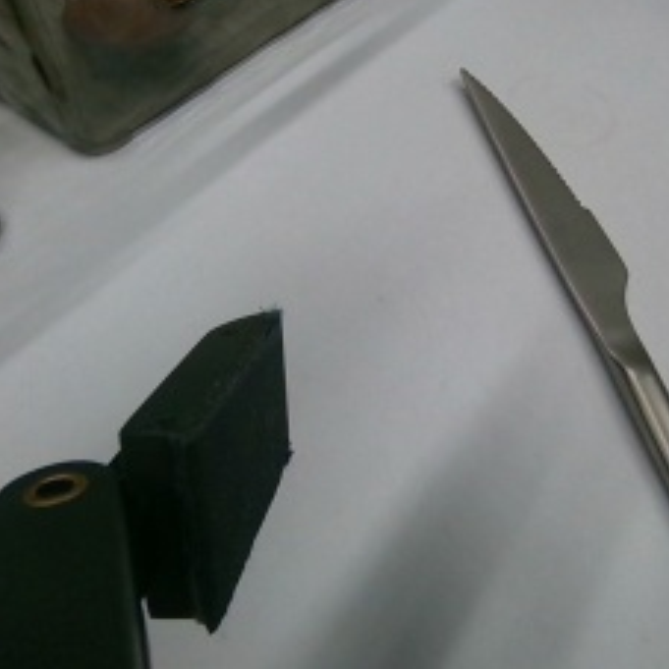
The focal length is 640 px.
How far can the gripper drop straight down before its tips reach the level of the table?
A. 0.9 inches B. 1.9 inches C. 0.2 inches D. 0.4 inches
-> B
